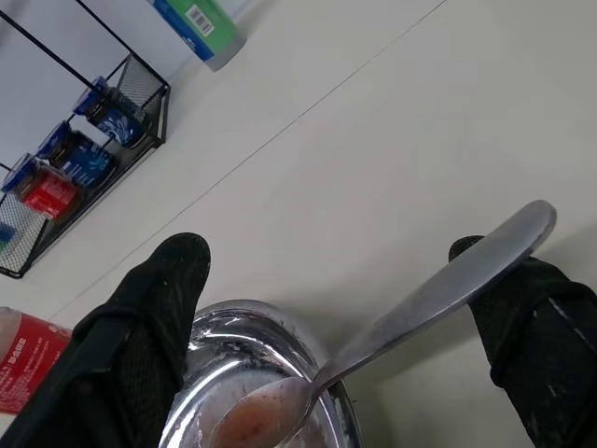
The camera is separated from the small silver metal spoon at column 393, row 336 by 86 millimeters.
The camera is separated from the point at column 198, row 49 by 428 millimeters.
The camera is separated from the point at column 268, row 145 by 271 millimeters.
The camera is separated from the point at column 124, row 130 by 471 millimeters.
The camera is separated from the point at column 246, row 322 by 153 millimeters.
